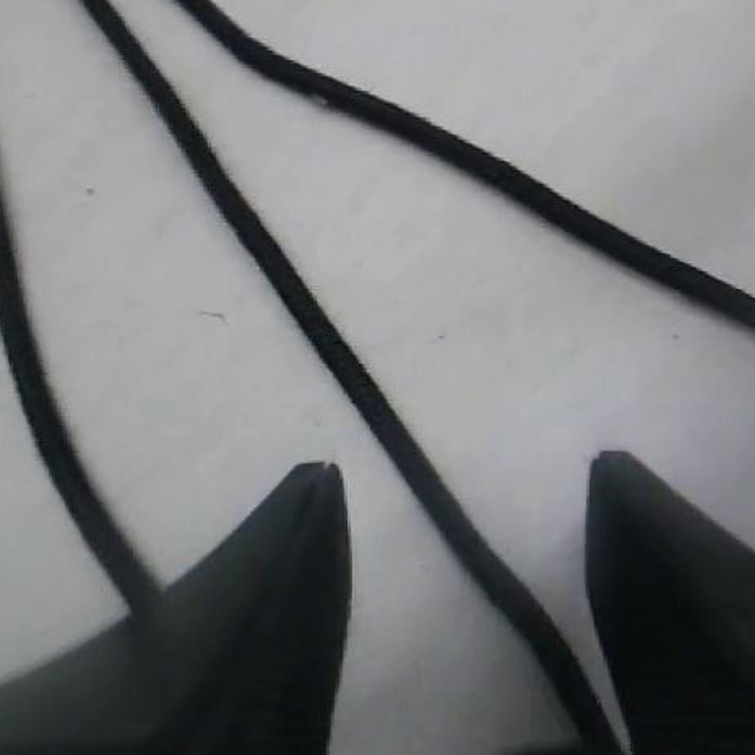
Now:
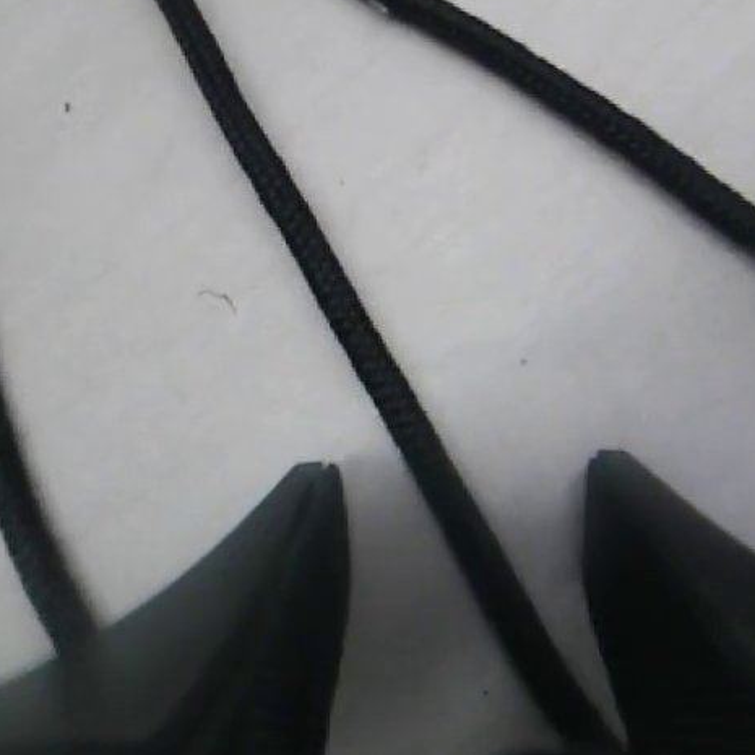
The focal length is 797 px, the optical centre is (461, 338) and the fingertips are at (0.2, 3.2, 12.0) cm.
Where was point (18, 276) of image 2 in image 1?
[59, 315]
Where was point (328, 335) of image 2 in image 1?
[305, 341]
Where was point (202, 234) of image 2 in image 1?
[199, 272]
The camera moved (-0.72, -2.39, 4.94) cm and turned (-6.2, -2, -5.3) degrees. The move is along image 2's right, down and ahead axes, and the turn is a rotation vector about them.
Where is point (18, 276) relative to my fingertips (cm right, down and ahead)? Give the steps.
In image 1: (59, 315)
Lens distortion: small
Without the rotation = (59, 315) rotated by (6.2, 2, 5.3) degrees = (97, 194)
Disparity in y = 194 − 276 = -82 px
Pixels from centre = 194 − 338 = -144 px
Depth = (focal length × move down − pixels from centre × move ahead) ÷ disparity = (797 × (-2.39) − (-144) × 4.94) ÷ (-82) = (-1904.83 − (-711.36)) ÷ (-82) = -1193.47 ÷ (-82) = 14.6 cm
Right of the camera = (x − centre x) × depth ÷ focal length = (18 − 461) × 14.6 ÷ 797 = -8.1 cm
Down from the camera = (y − centre y) × depth ÷ focal length = (276 − 338) × 14.6 ÷ 797 = -1.1 cm
Offset = (right, down, depth) − fingertips = (-8.1, -1.1, 14.6) − (0.2, 3.2, 12.0) = (-8.3, -4.3, 2.6) cm
Would the fingertips close on that exact spot? no
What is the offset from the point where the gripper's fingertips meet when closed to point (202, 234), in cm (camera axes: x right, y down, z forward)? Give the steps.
In image 1: (199, 272)
Lens distortion: small
Without the rotation = (199, 272) rotated by (6.2, 2, 5.3) degrees = (237, 162)
Disparity in y = 162 − 234 = -72 px
Pixels from centre = 162 − 338 = -176 px
Depth = (focal length × move down − pixels from centre × move ahead) ÷ disparity = (797 × (-2.39) − (-176) × 4.94) ÷ (-72) = (-1904.83 − (-869.44)) ÷ (-72) = -1035.39 ÷ (-72) = 14.4 cm
Right of the camera = (x − centre x) × depth ÷ focal length = (202 − 461) × 14.4 ÷ 797 = -4.7 cm
Down from the camera = (y − centre y) × depth ÷ focal length = (234 − 338) × 14.4 ÷ 797 = -1.9 cm
Offset = (right, down, depth) − fingertips = (-4.7, -1.9, 14.4) − (0.2, 3.2, 12.0) = (-4.9, -5.1, 2.4) cm
Would the fingertips close on that exact spot? no
